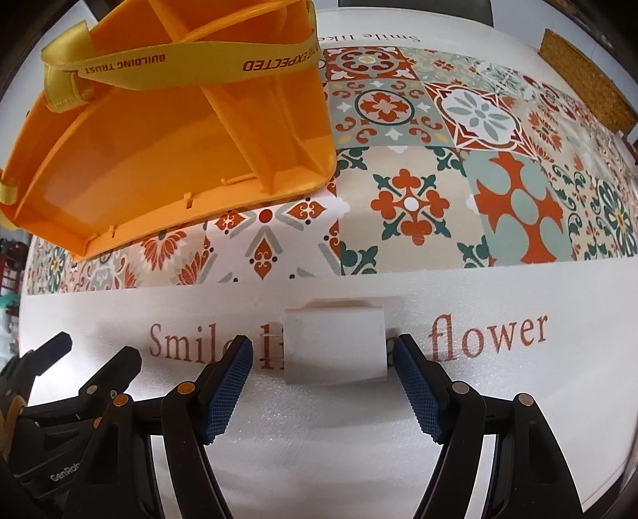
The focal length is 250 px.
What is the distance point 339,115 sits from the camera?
0.168 meters

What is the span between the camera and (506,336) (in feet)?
0.366

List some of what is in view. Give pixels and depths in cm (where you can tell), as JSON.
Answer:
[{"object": "tablecloth", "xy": [518, 208], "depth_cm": 12.8}, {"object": "orange divided bin", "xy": [159, 139], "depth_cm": 9.1}, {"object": "wicker basket", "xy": [586, 80]}, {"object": "yellow ribbon", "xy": [199, 59]}, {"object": "small white block", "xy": [335, 347], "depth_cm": 10.4}]

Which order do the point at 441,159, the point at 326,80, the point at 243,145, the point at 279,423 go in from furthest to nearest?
the point at 326,80 → the point at 441,159 → the point at 279,423 → the point at 243,145

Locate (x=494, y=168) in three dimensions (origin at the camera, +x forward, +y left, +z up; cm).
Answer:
(13.8, -12.8, 8.0)

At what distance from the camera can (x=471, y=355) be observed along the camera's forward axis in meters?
0.113

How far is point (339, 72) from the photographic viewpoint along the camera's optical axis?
188 mm

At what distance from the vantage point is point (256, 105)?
8.5 cm

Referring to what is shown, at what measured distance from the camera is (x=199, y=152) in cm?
11.0

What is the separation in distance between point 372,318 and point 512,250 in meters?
0.108

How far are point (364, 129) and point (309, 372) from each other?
16.7cm

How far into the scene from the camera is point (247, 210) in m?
0.155

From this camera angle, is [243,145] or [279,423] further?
[279,423]

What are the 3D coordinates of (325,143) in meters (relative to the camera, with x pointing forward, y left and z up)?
(0.135, -0.002, 0.080)

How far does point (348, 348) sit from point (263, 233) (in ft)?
0.289

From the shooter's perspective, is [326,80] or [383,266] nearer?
[383,266]

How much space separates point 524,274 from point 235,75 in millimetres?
182

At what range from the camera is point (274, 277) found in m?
0.140
